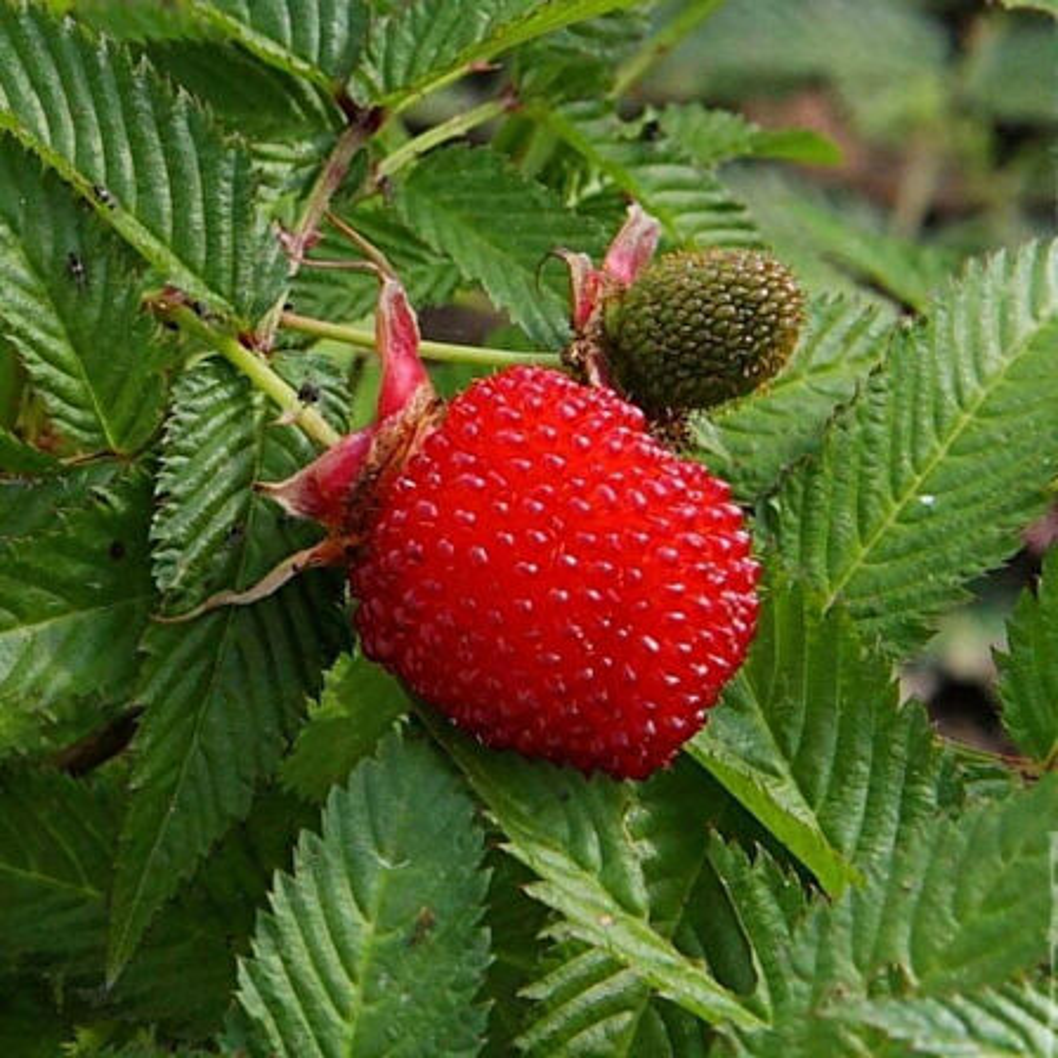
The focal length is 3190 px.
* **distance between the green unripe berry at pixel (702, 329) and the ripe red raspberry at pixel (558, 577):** 0.02 m
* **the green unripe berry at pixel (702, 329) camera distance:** 0.20 m
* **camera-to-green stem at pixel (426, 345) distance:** 0.20 m
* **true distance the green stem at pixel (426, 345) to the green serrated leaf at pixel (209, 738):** 0.03 m
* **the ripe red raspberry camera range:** 0.18 m
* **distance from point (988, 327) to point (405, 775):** 0.06 m
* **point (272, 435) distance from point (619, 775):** 0.03 m
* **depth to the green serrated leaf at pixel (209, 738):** 0.19 m
